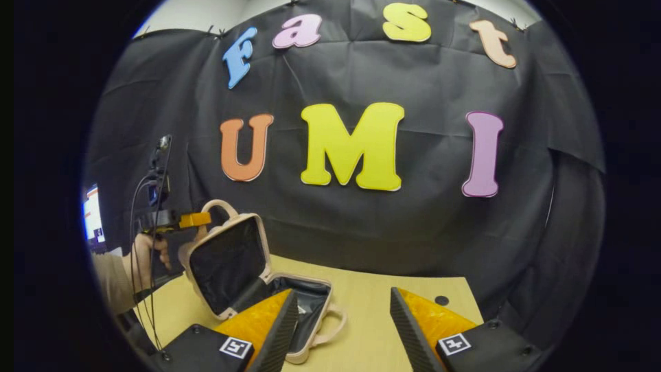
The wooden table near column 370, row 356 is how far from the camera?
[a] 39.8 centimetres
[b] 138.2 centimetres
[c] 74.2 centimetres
[a] 39.8 centimetres
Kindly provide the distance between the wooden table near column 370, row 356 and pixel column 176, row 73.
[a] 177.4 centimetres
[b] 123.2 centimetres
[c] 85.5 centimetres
[a] 177.4 centimetres
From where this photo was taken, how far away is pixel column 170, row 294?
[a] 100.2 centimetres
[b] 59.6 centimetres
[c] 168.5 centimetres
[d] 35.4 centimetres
[b] 59.6 centimetres
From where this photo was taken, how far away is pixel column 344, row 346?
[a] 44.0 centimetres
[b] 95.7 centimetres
[a] 44.0 centimetres
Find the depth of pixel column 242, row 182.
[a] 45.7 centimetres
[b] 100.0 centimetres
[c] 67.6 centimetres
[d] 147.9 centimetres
[b] 100.0 centimetres
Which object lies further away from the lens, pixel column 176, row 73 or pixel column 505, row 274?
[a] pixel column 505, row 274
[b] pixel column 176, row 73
[b] pixel column 176, row 73
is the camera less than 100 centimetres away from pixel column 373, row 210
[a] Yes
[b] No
[a] Yes
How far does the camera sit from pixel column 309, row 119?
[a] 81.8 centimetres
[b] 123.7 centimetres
[a] 81.8 centimetres
